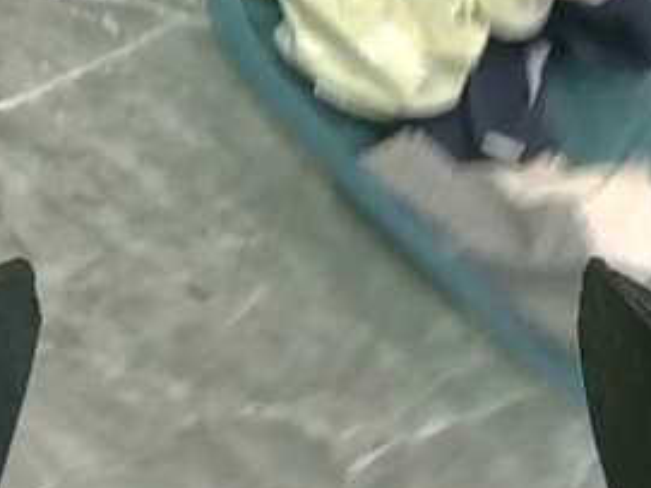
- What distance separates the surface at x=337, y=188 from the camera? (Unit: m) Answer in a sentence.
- Along the camera's viewing axis, the surface at x=337, y=188 is 0.448 m out.
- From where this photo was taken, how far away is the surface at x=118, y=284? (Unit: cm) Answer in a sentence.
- The distance from the camera to the surface at x=118, y=284 is 39.1 cm.
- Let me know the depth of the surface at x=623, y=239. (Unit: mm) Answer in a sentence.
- Seen from the camera, the surface at x=623, y=239 lies at a depth of 447 mm.
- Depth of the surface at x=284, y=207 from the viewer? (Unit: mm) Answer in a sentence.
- The camera sees the surface at x=284, y=207 at a depth of 433 mm.
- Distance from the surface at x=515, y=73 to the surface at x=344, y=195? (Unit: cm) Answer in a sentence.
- The distance from the surface at x=344, y=195 to the surface at x=515, y=73 is 10.9 cm.
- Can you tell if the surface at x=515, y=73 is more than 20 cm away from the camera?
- Yes
